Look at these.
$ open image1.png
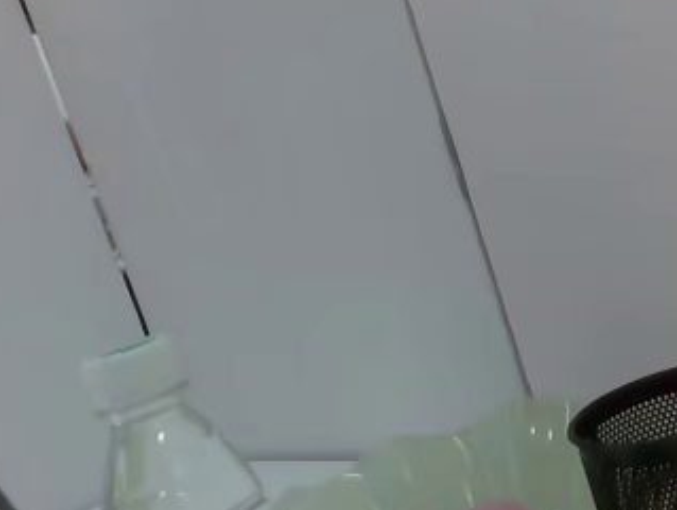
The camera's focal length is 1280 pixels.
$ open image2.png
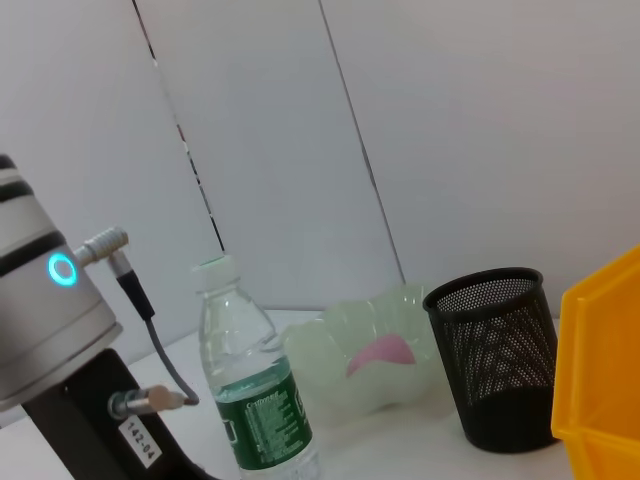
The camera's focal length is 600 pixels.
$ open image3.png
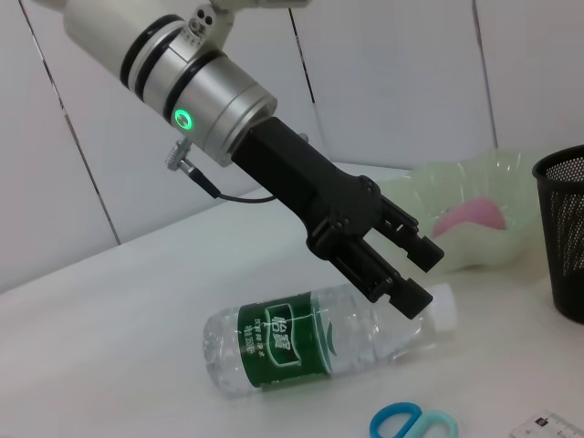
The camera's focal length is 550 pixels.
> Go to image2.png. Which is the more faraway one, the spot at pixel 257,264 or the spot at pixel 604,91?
Looks like the spot at pixel 257,264.
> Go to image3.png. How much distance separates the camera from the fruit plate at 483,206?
Approximately 493 mm.
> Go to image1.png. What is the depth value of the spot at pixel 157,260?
Maybe 1002 mm.
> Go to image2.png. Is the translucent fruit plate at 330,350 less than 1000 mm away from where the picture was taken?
yep
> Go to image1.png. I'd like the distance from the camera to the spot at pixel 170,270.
It's about 994 mm away.
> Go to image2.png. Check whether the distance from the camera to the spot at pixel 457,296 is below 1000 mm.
yep
